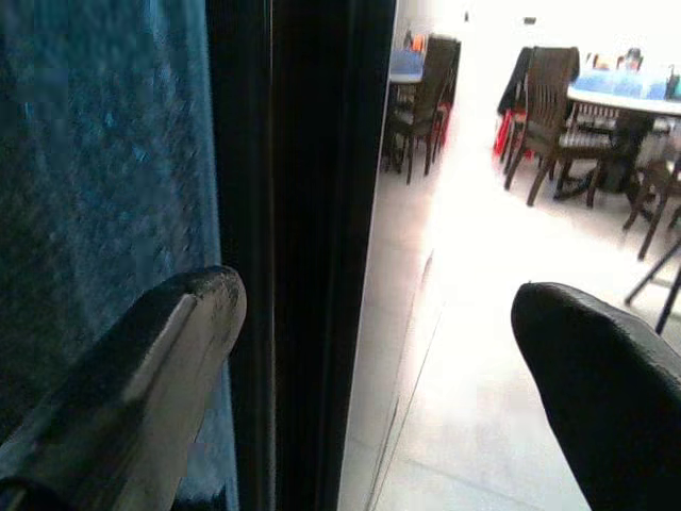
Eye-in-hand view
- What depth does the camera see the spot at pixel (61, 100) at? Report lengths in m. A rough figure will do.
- Maybe 0.23 metres.
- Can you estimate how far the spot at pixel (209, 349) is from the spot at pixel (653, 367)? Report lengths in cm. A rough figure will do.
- My estimate is 7 centimetres.
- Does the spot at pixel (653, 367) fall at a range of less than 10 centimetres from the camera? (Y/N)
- Y
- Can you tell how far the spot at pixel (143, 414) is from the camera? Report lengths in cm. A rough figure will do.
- Approximately 6 centimetres.
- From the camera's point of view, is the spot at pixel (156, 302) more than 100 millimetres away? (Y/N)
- N
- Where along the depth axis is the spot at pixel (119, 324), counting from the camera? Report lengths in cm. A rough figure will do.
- About 7 centimetres from the camera.
